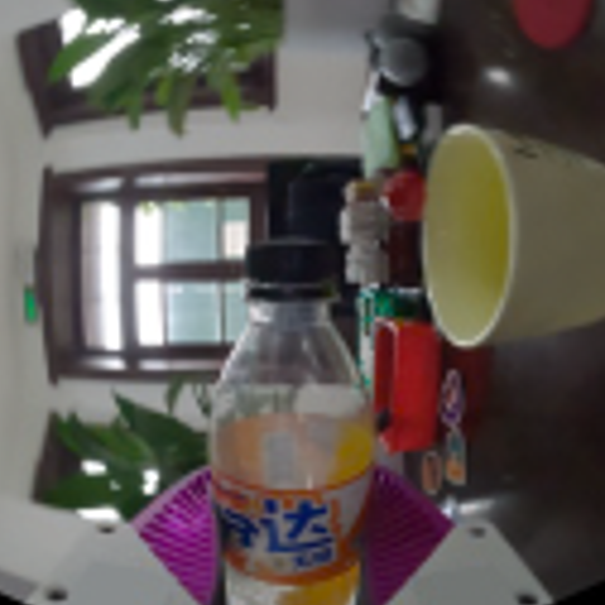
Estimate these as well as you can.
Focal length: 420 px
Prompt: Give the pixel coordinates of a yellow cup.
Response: (530, 237)

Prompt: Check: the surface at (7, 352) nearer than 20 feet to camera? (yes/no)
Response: Yes

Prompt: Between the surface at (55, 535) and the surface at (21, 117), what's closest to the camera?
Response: surface at (55, 535)

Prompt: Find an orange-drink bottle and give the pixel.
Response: (290, 482)

